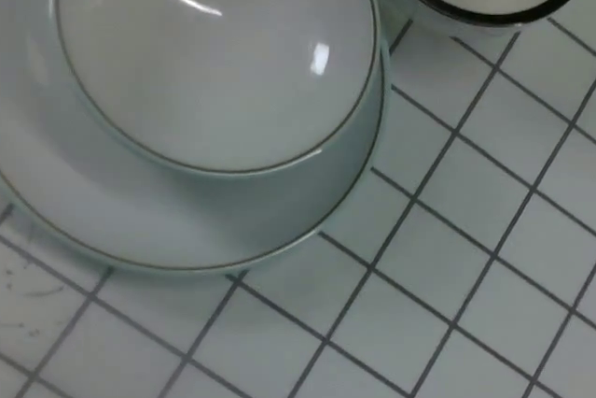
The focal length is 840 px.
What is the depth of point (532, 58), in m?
0.443
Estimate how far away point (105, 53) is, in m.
0.335
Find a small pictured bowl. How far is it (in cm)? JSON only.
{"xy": [184, 92], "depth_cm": 34.0}
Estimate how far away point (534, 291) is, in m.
0.425
